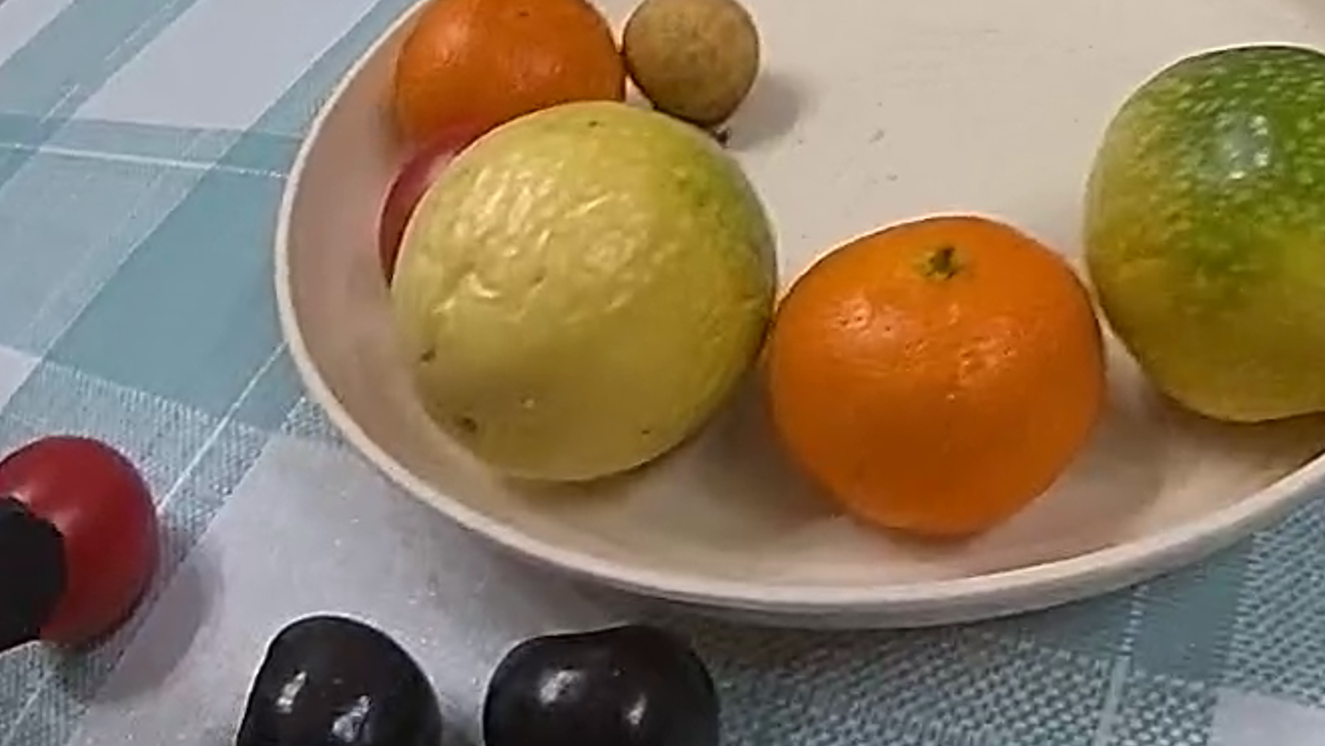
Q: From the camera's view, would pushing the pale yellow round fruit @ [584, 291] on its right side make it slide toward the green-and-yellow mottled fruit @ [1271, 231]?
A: No.
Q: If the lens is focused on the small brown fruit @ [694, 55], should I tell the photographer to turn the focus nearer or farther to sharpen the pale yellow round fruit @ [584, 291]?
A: Nearer.
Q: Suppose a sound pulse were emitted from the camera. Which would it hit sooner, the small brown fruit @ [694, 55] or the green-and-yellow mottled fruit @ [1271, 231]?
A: The green-and-yellow mottled fruit.
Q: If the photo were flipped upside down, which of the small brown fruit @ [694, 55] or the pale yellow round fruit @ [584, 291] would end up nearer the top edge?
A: The pale yellow round fruit.
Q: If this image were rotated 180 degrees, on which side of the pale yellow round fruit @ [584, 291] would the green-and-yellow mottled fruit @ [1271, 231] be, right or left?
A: Left.
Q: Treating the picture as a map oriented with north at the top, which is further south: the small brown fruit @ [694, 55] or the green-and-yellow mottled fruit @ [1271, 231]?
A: The green-and-yellow mottled fruit.
